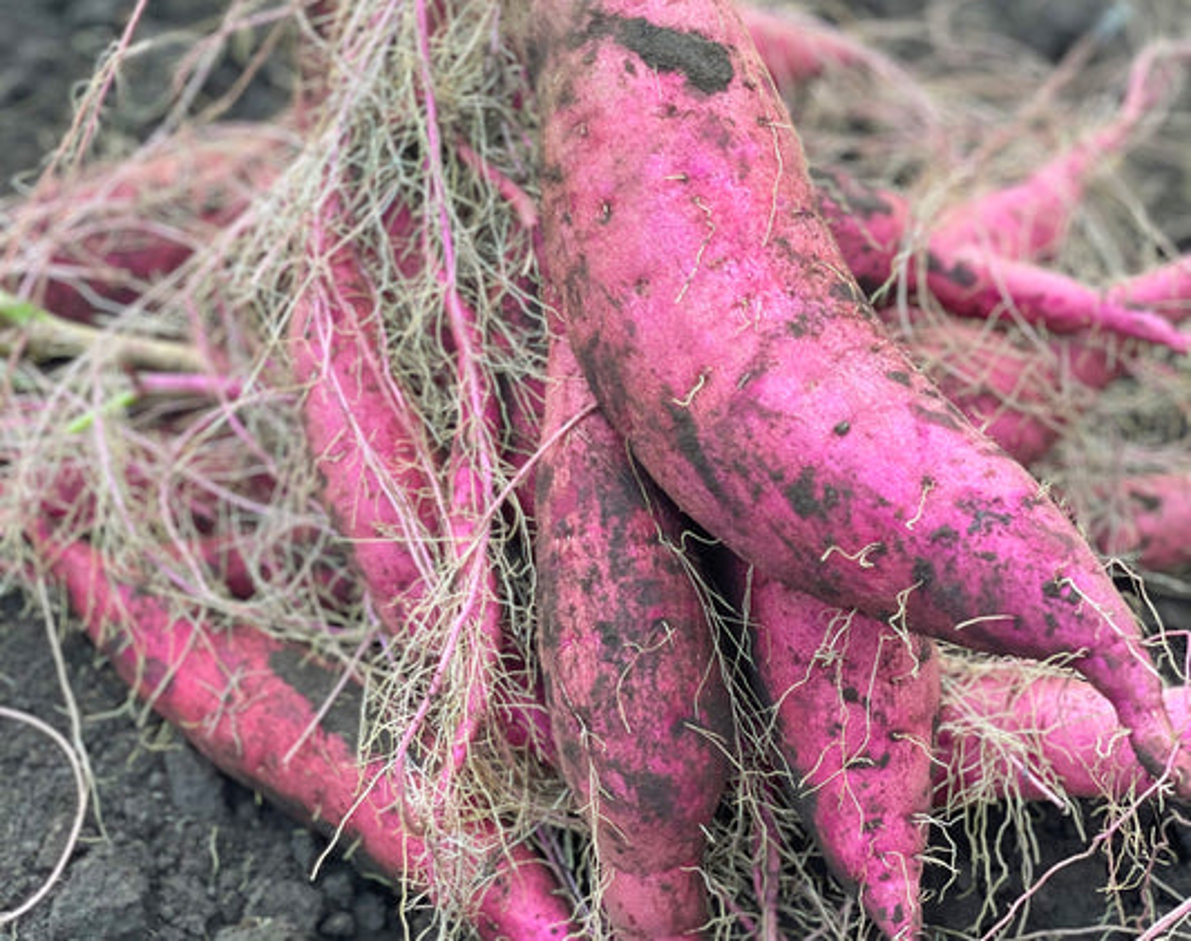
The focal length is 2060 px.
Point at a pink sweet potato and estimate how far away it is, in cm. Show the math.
Pixel: (626, 671)
Edges: (564, 340), (671, 935)
Apparent span = √((671 − 564)² + (935 − 340)²) = 605 px
Real span ≈ 17.0 cm
Distance = focal length × real span ÷ apparent span = 2060 × 17.0 ÷ 605 = 57.9 cm
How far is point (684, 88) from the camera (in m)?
0.593
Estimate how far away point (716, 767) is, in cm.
58.0
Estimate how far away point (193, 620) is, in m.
0.691
